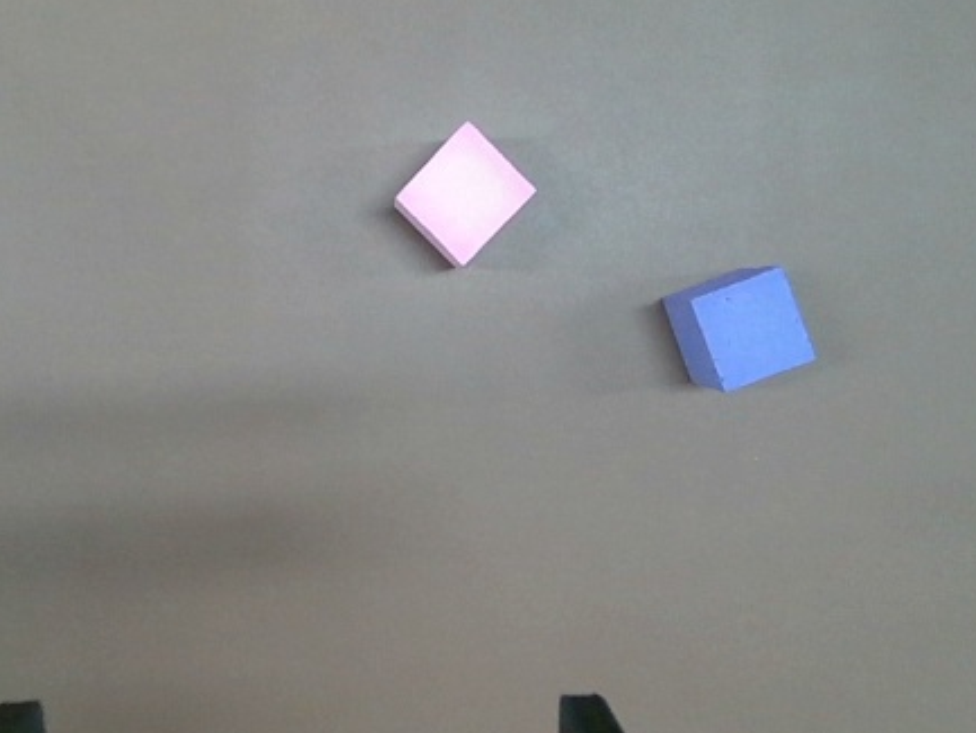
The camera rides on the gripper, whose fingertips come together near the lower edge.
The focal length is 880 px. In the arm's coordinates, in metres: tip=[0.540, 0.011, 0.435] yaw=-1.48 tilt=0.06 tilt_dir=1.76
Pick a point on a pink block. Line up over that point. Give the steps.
Pink block: pixel (465, 190)
Spot straight below the gripper: (379, 400)
Gap right in the image ≈ 0.054 m
Gap up in the image ≈ 0.135 m
Image right, in the arm's axes = (cos(yaw), sin(yaw)) = (cos(-1.48), sin(-1.48)) = (0.091, -0.996)
Image up, in the arm's axes = (-sin(yaw), cos(yaw)) = (0.996, 0.091)
Move = gap right × image right + gap up × image up = 0.054 × (0.091, -0.996) + 0.135 × (0.996, 0.091) = (0.139, -0.041) m
New position = tip + move = (0.540, 0.011) + (0.139, -0.041) = (0.679, -0.030) m
Distance to move = √(0.139² + (-0.041)²) = 0.145 m
Lined up already (within 0.02 m)? 0.145 ≥ 0.02, so no
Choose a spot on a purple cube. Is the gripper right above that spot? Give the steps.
Purple cube: pixel (735, 321)
Spot straight below the gripper: (379, 400)
Gap right in the image ≈ 0.217 m
Gap up in the image ≈ 0.055 m
Image right, in the arm's axes = (cos(yaw), sin(yaw)) = (cos(-1.48), sin(-1.48)) = (0.091, -0.996)
Image up, in the arm's axes = (-sin(yaw), cos(yaw)) = (0.996, 0.091)
Move = gap right × image right + gap up × image up = 0.217 × (0.091, -0.996) + 0.055 × (0.996, 0.091) = (0.075, -0.211) m
New position = tip + move = (0.540, 0.011) + (0.075, -0.211) = (0.615, -0.200) m
Distance to move = √(0.075² + (-0.211)²) = 0.224 m
Lined up (within 0.02 m)? 0.224 ≥ 0.02, so no
